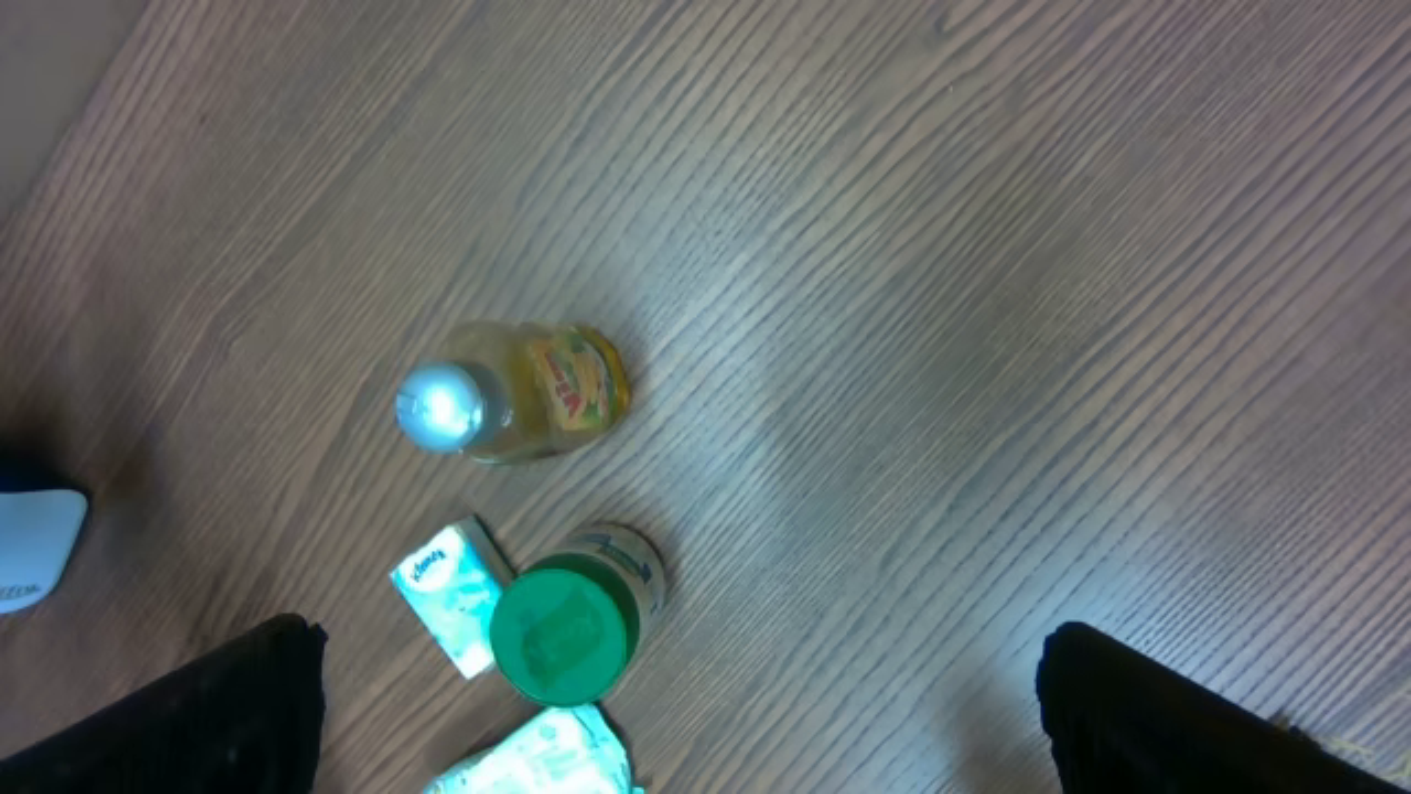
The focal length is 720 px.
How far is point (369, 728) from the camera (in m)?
0.438
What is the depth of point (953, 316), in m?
0.366
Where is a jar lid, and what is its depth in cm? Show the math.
Position in the image: (561, 631)
Edge pixels: (511, 587), (611, 687)
Span in pixels = √((611 - 511)² + (687 - 587)²) = 141 px
Physical span ≈ 6.4 cm
Depth = focal length × physical span / span in pixels = 720 × 6.4 / 141 = 32.7 cm
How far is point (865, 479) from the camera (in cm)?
37.9
